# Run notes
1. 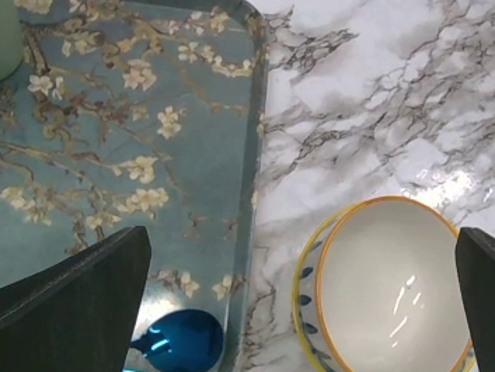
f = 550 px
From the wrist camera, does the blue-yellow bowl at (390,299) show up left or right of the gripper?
Right.
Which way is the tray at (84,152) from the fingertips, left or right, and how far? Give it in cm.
Left: 15.9 cm.
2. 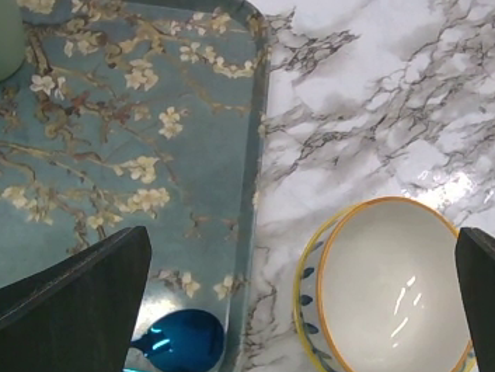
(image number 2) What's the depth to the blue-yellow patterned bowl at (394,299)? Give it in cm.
37.5 cm.
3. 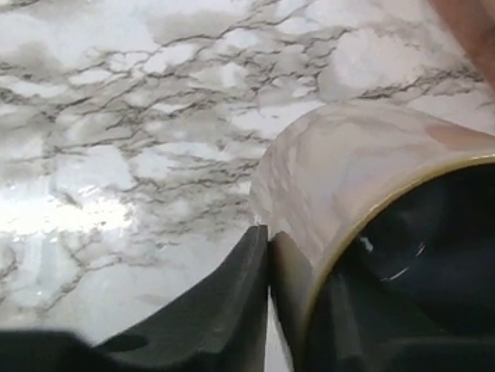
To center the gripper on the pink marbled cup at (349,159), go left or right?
Right.
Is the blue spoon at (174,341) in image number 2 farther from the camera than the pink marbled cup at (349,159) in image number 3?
Yes.
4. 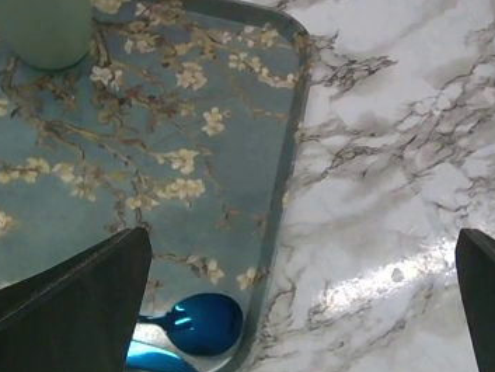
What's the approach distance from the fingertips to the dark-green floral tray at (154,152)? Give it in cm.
19.0 cm.
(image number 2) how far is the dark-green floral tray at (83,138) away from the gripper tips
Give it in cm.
28.5 cm.
